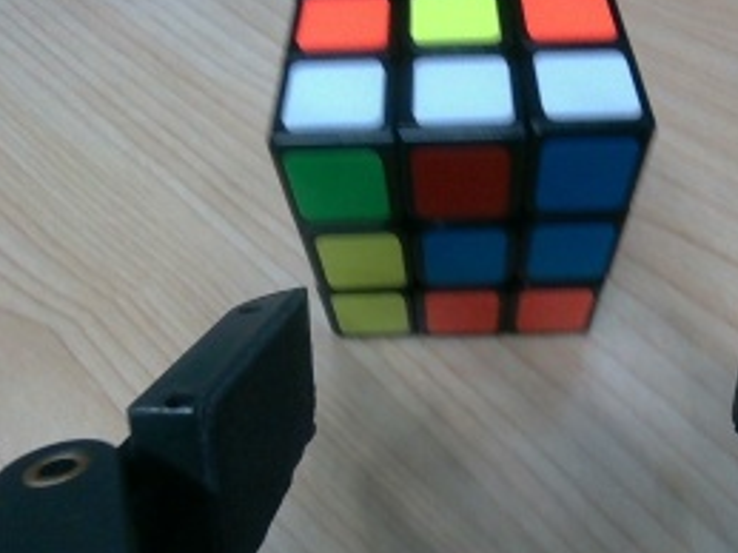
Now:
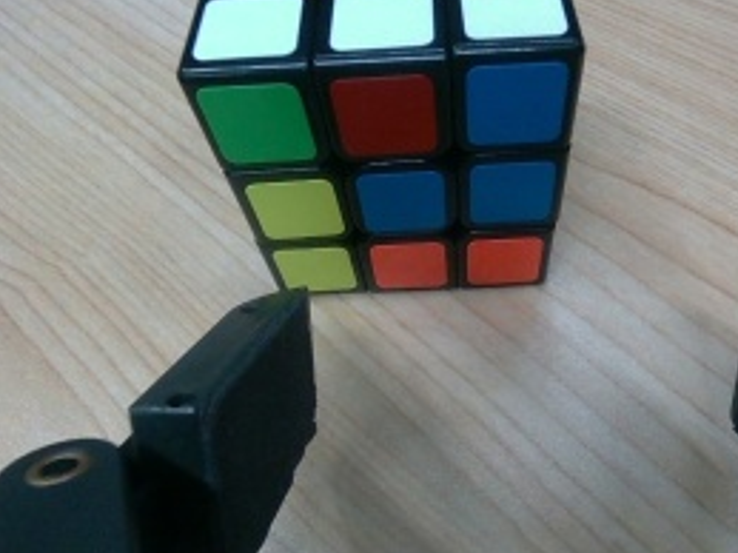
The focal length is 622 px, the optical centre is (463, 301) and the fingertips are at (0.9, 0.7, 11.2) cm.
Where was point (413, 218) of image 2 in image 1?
[473, 272]
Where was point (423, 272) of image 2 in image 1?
[474, 319]
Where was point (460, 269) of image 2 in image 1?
[510, 317]
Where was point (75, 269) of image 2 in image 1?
[130, 301]
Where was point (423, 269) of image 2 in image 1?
[474, 316]
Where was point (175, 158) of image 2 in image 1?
[226, 194]
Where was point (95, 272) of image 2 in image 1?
[149, 305]
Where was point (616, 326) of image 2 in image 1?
[654, 372]
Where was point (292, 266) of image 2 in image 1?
[348, 311]
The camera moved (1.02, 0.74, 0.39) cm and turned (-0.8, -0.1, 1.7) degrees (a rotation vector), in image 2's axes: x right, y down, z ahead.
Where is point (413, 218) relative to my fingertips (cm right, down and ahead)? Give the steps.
In image 1: (473, 272)
Lens distortion: small
Corrected for the turn = (473, 272) rotated by (0.8, 0.1, -1.7) degrees = (473, 263)
Parallax in x = 473 - 413 = 60 px
Pixels from centre = 473 - 463 = 10 px
Depth = (focal length × move right - pixels from centre × move ahead) / parallax = (622 × 1.02 - 10 × 0.39) / 60 = (634.44 - 3.9) / 60 = 630.54 / 60 = 10.5 cm
Right of the camera = (x - centre x) × depth / focal length = (413 - 463) × 10.5 / 622 = -0.8 cm
Down from the camera = (y - centre y) × depth / focal length = (218 - 301) × 10.5 / 622 = -1.4 cm
Offset = (right, down, depth) - fingertips = (-0.8, -1.4, 10.5) - (0.9, 0.7, 11.2) = (-1.7, -2.1, -0.7) cm
Is that point where the fingertips would close? no
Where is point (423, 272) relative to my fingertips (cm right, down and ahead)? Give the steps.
In image 1: (474, 319)
Lens distortion: small
Corrected for the turn = (474, 319) rotated by (0.8, 0.1, -1.7) degrees = (475, 310)
Parallax in x = 475 - 423 = 52 px
Pixels from centre = 475 - 463 = 12 px
Depth = (focal length × move right - pixels from centre × move ahead) / parallax = (622 × 1.02 - 12 × 0.39) / 52 = (634.44 - 4.68) / 52 = 629.76 / 52 = 12.1 cm
Right of the camera = (x - centre x) × depth / focal length = (423 - 463) × 12.1 / 622 = -0.8 cm
Down from the camera = (y - centre y) × depth / focal length = (272 - 301) × 12.1 / 622 = -0.6 cm
Offset = (right, down, depth) - fingertips = (-0.8, -0.6, 12.1) - (0.9, 0.7, 11.2) = (-1.7, -1.3, 0.9) cm
Is that point where the fingertips would close? maybe
